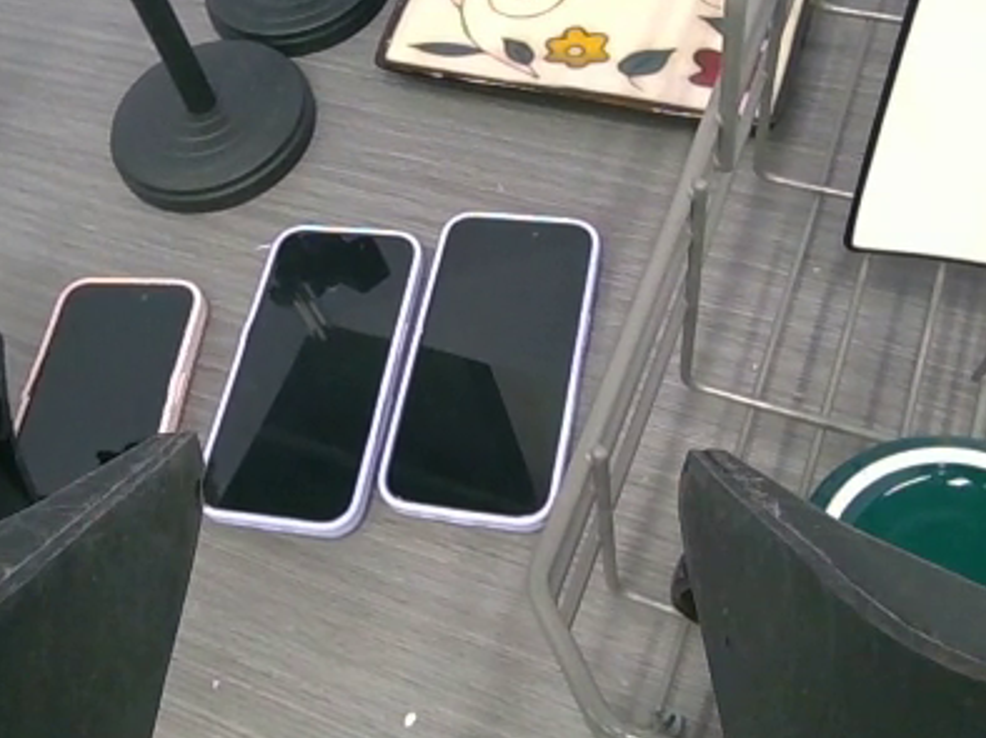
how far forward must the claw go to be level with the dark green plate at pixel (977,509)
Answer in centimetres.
4.9
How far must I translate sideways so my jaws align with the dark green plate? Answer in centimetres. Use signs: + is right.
13.8
